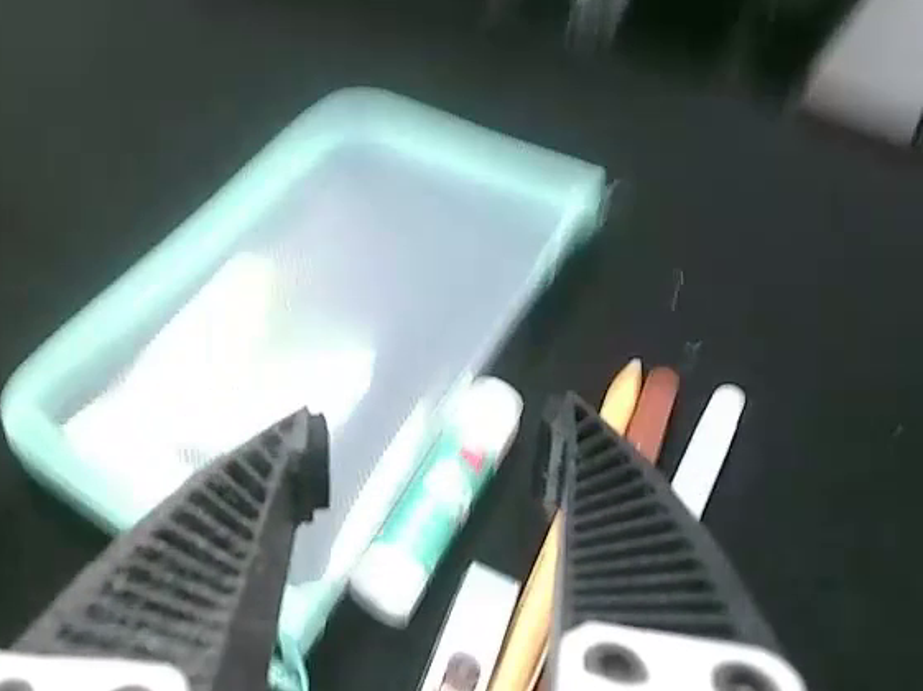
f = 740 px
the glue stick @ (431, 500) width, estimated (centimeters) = 2.1
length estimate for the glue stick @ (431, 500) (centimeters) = 9.5
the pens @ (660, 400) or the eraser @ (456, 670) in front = eraser
